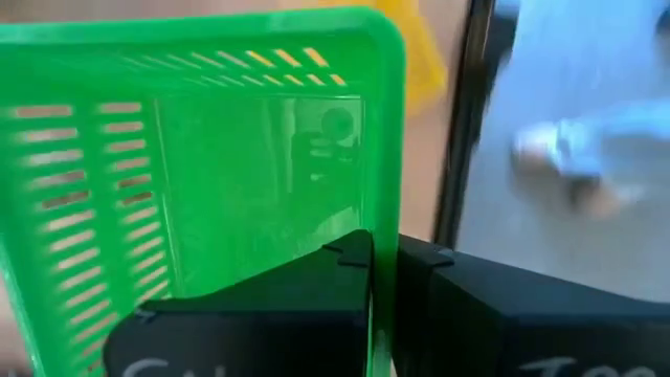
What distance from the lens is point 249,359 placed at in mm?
36

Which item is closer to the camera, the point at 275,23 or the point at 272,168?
the point at 275,23

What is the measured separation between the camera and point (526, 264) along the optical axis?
1.17 meters

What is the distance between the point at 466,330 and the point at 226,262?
0.568 ft

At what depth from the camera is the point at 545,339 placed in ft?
0.12

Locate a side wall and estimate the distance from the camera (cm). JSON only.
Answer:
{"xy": [387, 209], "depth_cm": 7.6}

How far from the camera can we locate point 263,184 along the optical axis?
182 mm

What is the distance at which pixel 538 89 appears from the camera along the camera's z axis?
1.14 metres

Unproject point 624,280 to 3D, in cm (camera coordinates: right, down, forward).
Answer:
(100.9, 30.9, 117.9)

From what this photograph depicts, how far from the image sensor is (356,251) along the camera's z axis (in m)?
0.07

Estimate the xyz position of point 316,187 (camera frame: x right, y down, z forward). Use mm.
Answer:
(-11, -2, 176)

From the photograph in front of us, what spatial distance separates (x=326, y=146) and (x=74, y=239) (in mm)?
125

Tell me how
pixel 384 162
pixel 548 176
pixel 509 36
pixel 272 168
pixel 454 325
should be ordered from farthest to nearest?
1. pixel 548 176
2. pixel 509 36
3. pixel 272 168
4. pixel 384 162
5. pixel 454 325

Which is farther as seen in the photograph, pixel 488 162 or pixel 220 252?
pixel 488 162

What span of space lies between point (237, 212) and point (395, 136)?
0.14 meters

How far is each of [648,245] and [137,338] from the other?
62.46 inches

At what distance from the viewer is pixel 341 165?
16.8 centimetres

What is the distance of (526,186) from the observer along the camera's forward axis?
1156 mm
